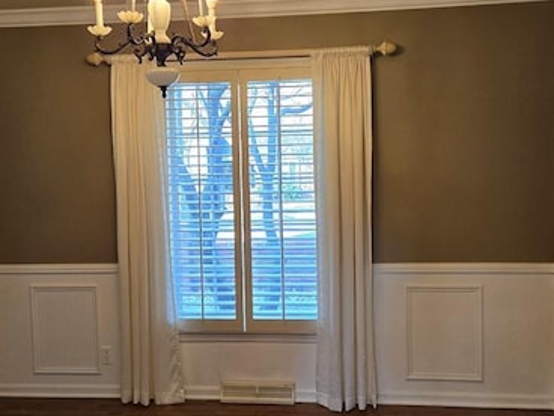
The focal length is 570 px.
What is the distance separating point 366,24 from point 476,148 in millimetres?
1027

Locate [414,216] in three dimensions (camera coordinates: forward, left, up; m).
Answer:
(3.62, -0.87, -0.05)

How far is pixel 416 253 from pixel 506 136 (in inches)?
35.8

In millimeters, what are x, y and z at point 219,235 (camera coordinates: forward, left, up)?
(3722, 377, -182)

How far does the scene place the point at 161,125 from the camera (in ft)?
12.0

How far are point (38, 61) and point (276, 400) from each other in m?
2.74

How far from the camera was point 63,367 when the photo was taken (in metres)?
3.94

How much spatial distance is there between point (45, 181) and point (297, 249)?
1.76 meters

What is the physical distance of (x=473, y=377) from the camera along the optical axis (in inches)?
143

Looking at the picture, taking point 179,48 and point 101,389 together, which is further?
point 101,389

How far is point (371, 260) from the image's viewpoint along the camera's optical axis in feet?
11.7

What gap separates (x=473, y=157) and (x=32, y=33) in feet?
9.75

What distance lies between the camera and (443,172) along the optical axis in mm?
3583

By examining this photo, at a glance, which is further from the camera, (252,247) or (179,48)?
(252,247)

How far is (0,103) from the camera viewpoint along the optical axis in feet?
12.6

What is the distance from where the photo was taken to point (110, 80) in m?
3.71

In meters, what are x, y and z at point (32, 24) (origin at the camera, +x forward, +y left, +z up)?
(3.77, 1.61, 1.20)

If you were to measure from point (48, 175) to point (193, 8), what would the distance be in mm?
1475

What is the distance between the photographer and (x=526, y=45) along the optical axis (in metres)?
3.46

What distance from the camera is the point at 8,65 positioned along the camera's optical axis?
3.82 meters

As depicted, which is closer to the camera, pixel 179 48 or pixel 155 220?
pixel 179 48
